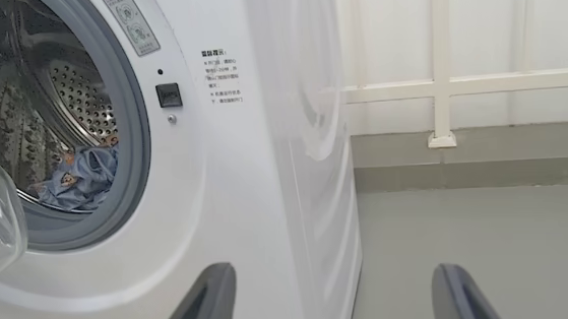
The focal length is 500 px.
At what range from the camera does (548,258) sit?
2.877 ft

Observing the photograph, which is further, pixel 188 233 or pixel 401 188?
pixel 401 188

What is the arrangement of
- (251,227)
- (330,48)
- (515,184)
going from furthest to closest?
(515,184) → (330,48) → (251,227)

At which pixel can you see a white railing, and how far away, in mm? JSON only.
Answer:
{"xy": [440, 75], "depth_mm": 1204}

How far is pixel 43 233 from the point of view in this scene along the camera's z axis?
1.908ft

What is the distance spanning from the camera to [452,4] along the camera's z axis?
1163 mm

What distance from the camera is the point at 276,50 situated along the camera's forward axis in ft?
1.52

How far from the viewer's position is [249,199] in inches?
18.31

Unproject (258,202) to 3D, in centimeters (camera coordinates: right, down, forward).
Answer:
(-2.3, 3.9, 46.4)

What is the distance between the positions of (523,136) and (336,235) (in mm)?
788

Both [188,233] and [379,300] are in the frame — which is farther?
[379,300]

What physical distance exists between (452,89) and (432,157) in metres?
0.17

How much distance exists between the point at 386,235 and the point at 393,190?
0.728 feet

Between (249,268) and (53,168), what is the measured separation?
1.062ft

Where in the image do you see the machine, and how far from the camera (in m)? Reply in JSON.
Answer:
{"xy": [266, 36], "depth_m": 0.436}

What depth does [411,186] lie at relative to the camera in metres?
1.25

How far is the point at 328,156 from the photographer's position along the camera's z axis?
660 mm

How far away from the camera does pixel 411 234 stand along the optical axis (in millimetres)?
1035

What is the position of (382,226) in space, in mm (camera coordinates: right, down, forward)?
(215, 143, 1091)
